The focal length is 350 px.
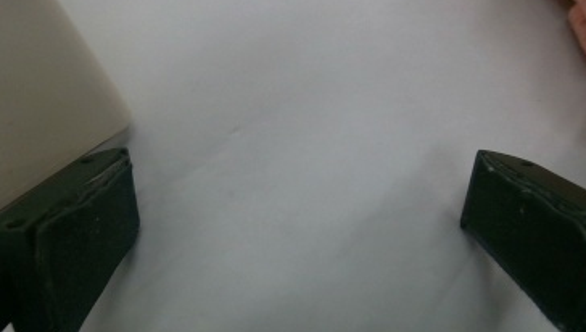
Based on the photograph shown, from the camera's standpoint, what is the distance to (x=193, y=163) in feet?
0.339

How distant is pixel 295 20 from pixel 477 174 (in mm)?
84

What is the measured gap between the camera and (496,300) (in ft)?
0.281

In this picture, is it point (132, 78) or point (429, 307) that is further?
point (132, 78)

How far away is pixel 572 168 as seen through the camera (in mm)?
114

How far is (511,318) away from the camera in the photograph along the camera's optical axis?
0.278ft

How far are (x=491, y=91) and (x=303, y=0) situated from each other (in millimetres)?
75

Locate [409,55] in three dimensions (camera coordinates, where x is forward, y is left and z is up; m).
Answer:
(0.128, -0.042, 0.039)

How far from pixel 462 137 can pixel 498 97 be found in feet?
0.075

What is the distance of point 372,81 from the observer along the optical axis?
0.122 metres

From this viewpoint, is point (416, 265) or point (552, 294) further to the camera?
point (416, 265)

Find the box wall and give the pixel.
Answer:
(8, 92)

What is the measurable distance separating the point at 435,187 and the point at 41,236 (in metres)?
0.097

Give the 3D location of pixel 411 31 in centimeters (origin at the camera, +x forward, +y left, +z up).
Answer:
(13.3, -4.4, 5.0)

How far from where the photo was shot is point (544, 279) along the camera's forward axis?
6.9 centimetres

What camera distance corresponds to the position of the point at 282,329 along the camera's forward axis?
87mm

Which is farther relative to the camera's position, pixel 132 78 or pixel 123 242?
pixel 132 78

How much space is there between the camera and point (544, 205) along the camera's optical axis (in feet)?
0.224
